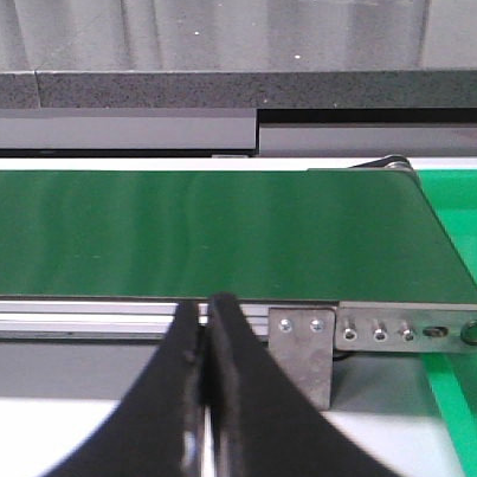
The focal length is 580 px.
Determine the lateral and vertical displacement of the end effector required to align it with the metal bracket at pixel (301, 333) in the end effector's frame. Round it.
Right by 5 cm; down by 11 cm.
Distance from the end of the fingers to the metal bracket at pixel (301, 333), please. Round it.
19 cm.
